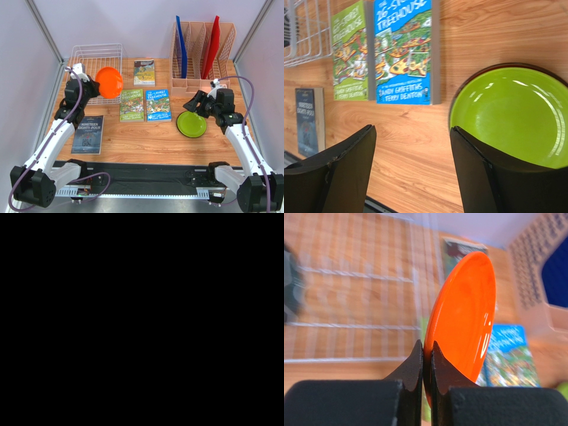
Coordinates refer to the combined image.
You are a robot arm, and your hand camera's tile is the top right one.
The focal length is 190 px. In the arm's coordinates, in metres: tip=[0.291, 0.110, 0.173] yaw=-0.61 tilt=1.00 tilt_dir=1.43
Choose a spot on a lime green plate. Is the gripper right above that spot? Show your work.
Lime green plate: at (519, 115)
Going straight down, the gripper lands at: (474, 115)
Error right in the picture ≈ 0.057 m
Error up in the picture ≈ 0.002 m
Picture right, in the arm's axes = (cos(yaw), sin(yaw)) = (cos(-0.61), sin(-0.61)) = (0.820, -0.573)
Picture up, in the arm's axes = (-sin(yaw), cos(yaw)) = (0.573, 0.820)
Move = error right × picture right + error up × picture up = 0.057 × (0.820, -0.573) + 0.002 × (0.573, 0.820) = (0.048, -0.031) m
Target = tip + move = (0.291, 0.110) + (0.048, -0.031) = (0.339, 0.079) m
Length of the move = √(0.048² + (-0.031)²) = 0.057 m
Lined up (within 0.02 m)? 0.057 ≥ 0.02, so no
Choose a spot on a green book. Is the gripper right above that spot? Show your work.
Green book: at (350, 53)
Going straight down, the gripper lands at: (474, 115)
Error right in the picture ≈ -0.259 m
Error up in the picture ≈ 0.123 m
Picture right, in the arm's axes = (cos(yaw), sin(yaw)) = (cos(-0.61), sin(-0.61)) = (0.820, -0.573)
Picture up, in the arm's axes = (-sin(yaw), cos(yaw)) = (0.573, 0.820)
Move = error right × picture right + error up × picture up = -0.259 × (0.820, -0.573) + 0.123 × (0.573, 0.820) = (-0.142, 0.249) m
Target = tip + move = (0.291, 0.110) + (-0.142, 0.249) = (0.149, 0.359) m
Length of the move = √((-0.142)² + 0.249²) = 0.287 m
Lined up (within 0.02 m)? 0.287 ≥ 0.02, so no
